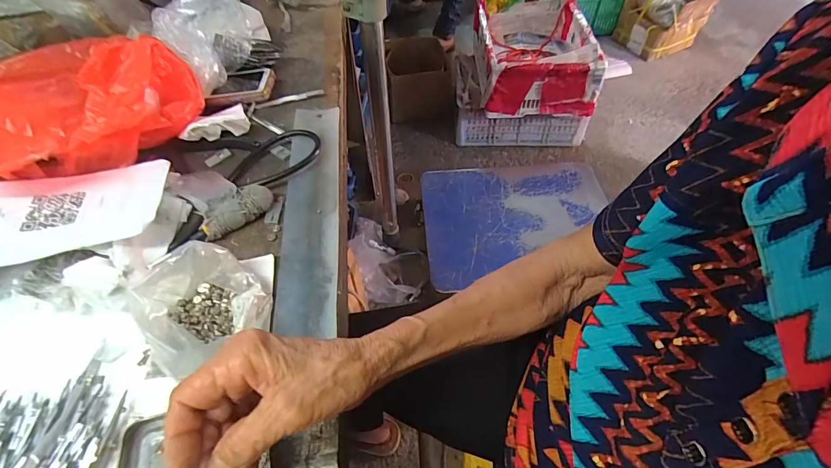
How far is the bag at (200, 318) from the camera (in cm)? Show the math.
Edges: (142, 334), (272, 256)
Actual span ≈ 11.7 cm
Apparent span = √((272 - 142)² + (334 - 256)²) = 152 px
Focal length ≈ 400 px
Depth = focal length × actual span / apparent span = 400 × 11.7 / 152 = 30.8 cm
